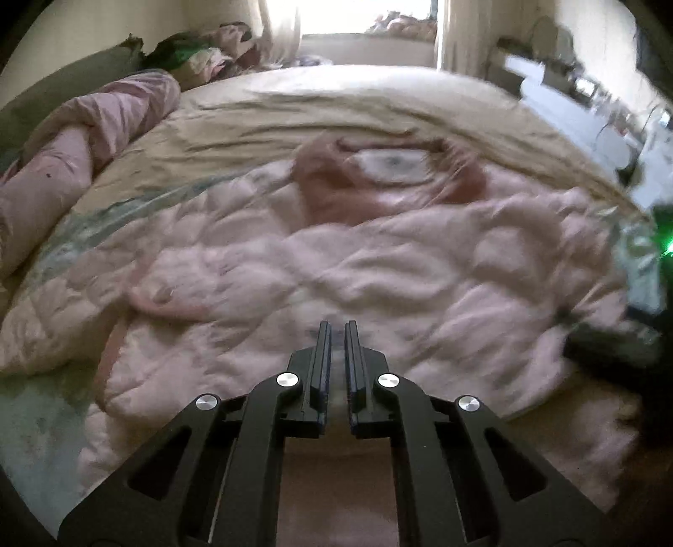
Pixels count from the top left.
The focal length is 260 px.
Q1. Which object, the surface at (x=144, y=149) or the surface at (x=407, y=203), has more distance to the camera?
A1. The surface at (x=144, y=149)

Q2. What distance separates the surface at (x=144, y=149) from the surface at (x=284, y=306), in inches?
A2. About 27.8 inches

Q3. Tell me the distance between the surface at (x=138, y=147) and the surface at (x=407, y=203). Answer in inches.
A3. About 31.1 inches

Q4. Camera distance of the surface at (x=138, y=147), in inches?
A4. About 21.3 inches

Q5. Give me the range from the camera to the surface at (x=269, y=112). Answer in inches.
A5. About 21.0 inches

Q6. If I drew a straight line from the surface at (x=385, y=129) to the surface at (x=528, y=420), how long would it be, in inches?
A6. About 18.0 inches

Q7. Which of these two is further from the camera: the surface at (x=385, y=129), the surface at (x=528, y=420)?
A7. The surface at (x=385, y=129)

